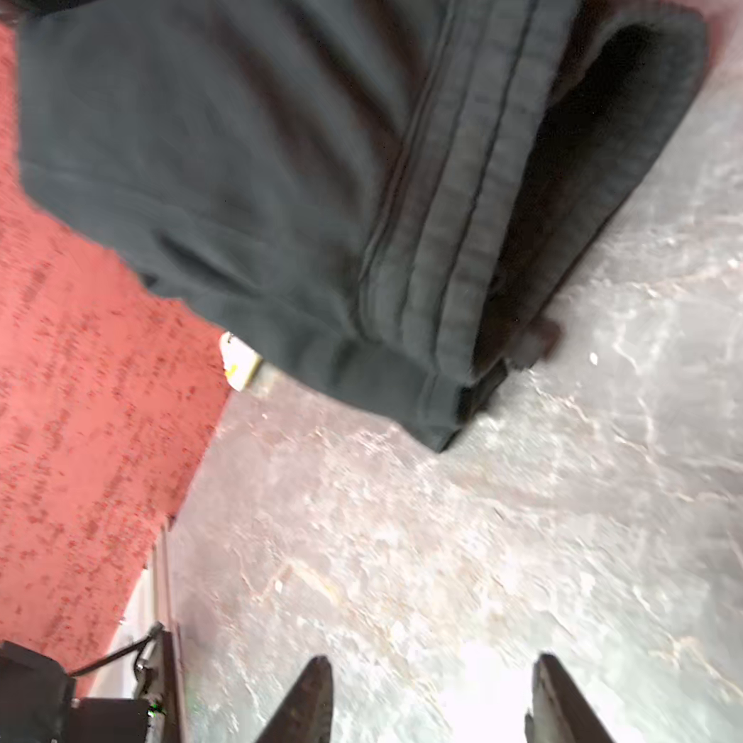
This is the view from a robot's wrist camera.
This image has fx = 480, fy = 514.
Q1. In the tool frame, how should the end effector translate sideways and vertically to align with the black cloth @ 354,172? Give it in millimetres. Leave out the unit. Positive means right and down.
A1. -23, -82

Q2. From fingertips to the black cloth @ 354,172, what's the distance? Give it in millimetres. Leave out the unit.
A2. 155

